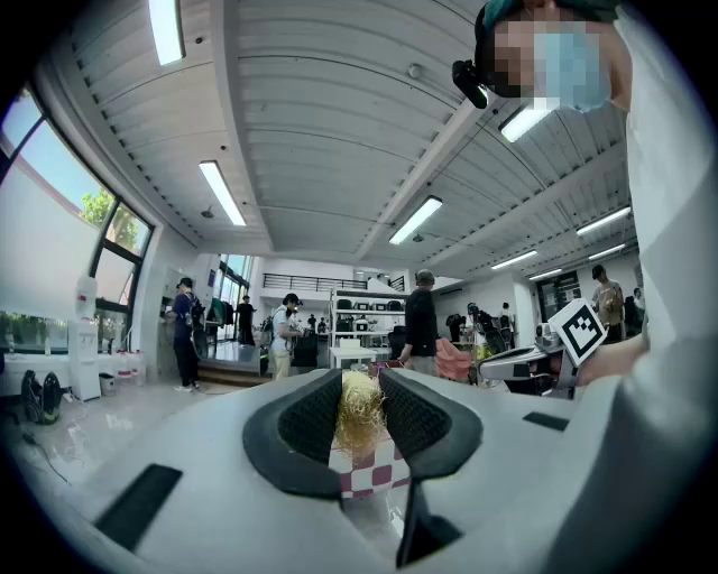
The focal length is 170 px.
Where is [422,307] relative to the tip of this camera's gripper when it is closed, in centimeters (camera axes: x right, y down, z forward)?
(56.0, 14.1, 138.8)

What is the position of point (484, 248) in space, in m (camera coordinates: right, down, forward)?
(2.976, -0.926, 3.513)

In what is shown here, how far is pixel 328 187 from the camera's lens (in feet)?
6.755

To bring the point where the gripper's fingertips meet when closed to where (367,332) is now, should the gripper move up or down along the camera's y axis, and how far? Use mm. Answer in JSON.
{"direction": "down", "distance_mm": 836}

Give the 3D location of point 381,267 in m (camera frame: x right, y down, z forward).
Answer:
(0.550, -0.494, 4.292)

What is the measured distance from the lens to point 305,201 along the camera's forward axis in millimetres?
2304

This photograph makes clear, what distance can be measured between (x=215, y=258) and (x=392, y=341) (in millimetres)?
4959

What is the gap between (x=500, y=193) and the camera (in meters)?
1.864

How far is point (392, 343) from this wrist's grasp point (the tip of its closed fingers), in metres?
3.207

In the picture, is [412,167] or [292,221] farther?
[292,221]

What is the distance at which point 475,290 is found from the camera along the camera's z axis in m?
5.143

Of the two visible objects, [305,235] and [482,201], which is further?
[305,235]

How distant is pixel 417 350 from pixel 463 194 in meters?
2.212

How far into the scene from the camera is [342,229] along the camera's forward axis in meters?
3.072

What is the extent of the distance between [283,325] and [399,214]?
97.12 inches

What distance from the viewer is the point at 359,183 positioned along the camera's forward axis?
1.999m

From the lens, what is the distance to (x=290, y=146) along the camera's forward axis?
55.51 inches

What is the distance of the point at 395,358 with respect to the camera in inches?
117.81

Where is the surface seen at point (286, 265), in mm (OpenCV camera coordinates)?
(-2335, -681, 5091)

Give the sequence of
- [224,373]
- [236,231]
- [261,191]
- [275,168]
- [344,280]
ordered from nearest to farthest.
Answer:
[275,168] < [261,191] < [224,373] < [236,231] < [344,280]

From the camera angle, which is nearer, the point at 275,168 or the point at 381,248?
the point at 275,168

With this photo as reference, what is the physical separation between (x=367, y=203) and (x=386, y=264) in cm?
212.5

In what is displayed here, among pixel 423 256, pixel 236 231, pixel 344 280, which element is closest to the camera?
pixel 236 231

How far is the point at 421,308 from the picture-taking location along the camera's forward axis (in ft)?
4.902

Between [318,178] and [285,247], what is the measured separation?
208.2cm

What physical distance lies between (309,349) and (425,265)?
3.603 m

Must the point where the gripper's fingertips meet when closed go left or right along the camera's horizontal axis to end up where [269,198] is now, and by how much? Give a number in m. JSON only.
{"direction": "left", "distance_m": 1.352}
